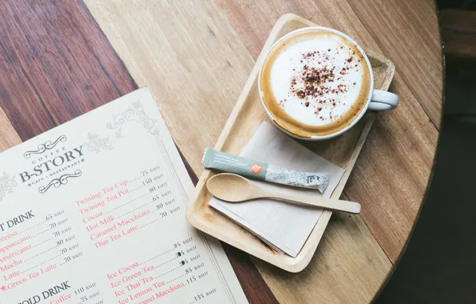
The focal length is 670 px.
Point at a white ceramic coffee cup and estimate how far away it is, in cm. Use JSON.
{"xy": [371, 102], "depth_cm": 53.3}
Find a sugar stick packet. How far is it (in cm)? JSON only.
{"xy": [263, 170], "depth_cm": 55.9}
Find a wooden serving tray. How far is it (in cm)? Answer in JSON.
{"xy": [244, 131], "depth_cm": 58.0}
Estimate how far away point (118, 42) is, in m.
0.589
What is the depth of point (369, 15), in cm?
58.0
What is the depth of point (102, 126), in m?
0.585
